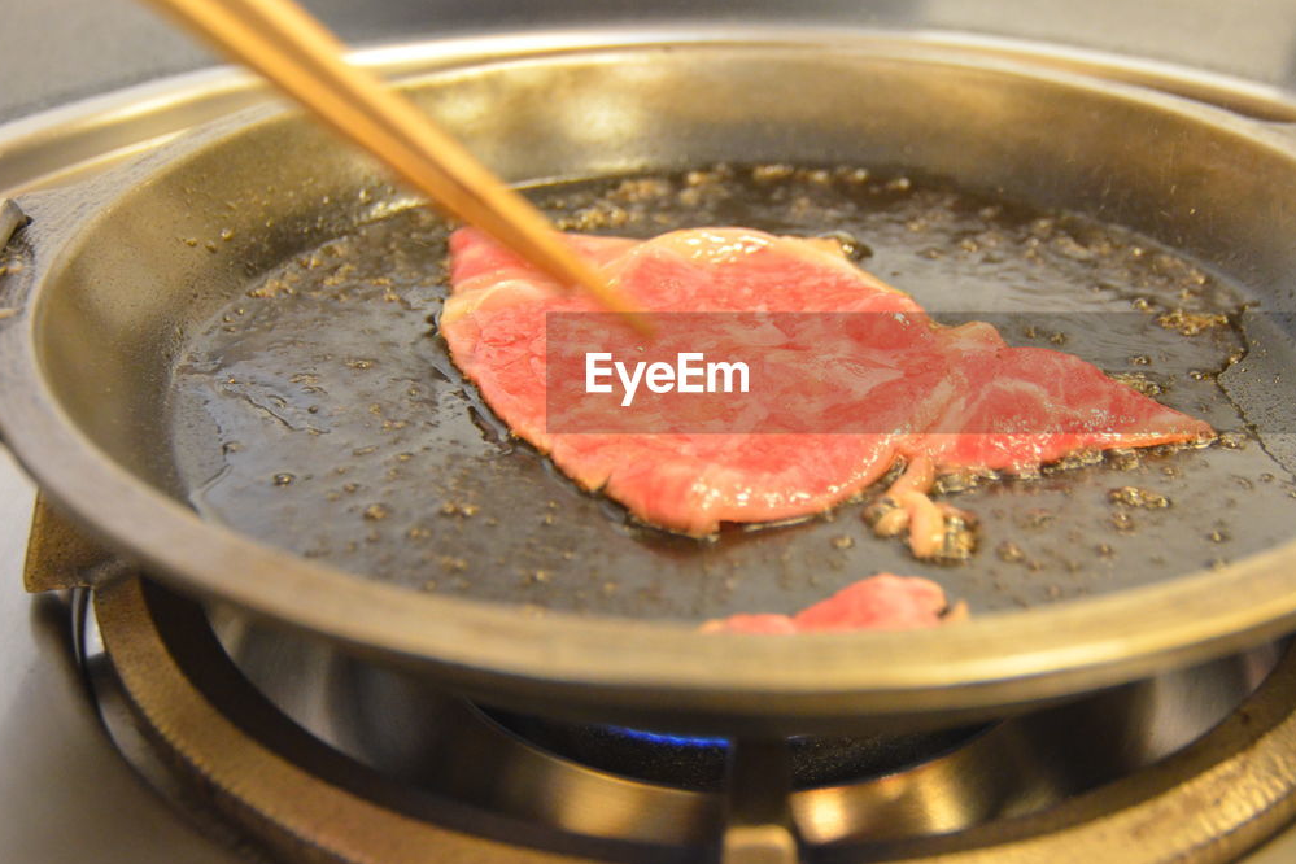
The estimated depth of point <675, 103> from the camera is 42 cm.
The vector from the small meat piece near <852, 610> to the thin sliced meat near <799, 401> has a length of 6 cm.
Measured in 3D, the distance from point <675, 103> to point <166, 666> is 20 cm.
